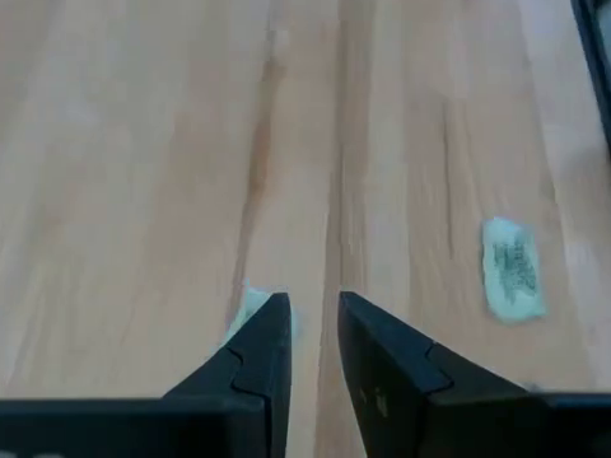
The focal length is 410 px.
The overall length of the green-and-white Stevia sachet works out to six centimetres.
